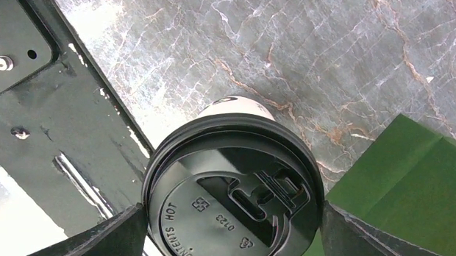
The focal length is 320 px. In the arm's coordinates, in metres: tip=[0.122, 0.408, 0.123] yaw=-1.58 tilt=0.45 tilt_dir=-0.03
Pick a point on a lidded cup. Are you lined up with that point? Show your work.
Lidded cup: at (233, 211)
Going straight down, the gripper lands at: (231, 211)
Gap right in the image ≈ 0.001 m
Gap up in the image ≈ 0.005 m
Image right, in the arm's axes = (cos(yaw), sin(yaw)) = (cos(-1.58), sin(-1.58)) = (-0.009, -1.000)
Image up, in the arm's axes = (-sin(yaw), cos(yaw)) = (1.000, -0.009)
Move = gap right × image right + gap up × image up = 0.001 × (-0.009, -1.000) + 0.005 × (1.000, -0.009) = (0.005, -0.001) m
Goal = tip + move = (0.122, 0.408) + (0.005, -0.001) = (0.127, 0.407) m
Distance to move = √(0.005² + (-0.001)²) = 0.005 m
Lined up (within 0.02 m)? 0.005 < 0.02, so yes
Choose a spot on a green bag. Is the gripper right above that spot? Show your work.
Green bag: at (440, 196)
Going straight down, the gripper lands at: (231, 211)
Gap right in the image ≈ 0.114 m
Gap up in the image ≈ -0.004 m
Image right, in the arm's axes = (cos(yaw), sin(yaw)) = (cos(-1.58), sin(-1.58)) = (-0.009, -1.000)
Image up, in the arm's axes = (-sin(yaw), cos(yaw)) = (1.000, -0.009)
Move = gap right × image right + gap up × image up = 0.114 × (-0.009, -1.000) + (-0.004) × (1.000, -0.009) = (-0.005, -0.114) m
Goal = tip + move = (0.122, 0.408) + (-0.005, -0.114) = (0.117, 0.294) m
Distance to move = √((-0.005)² + (-0.114)²) = 0.114 m
Lined up (within 0.02 m)? 0.114 ≥ 0.02, so no
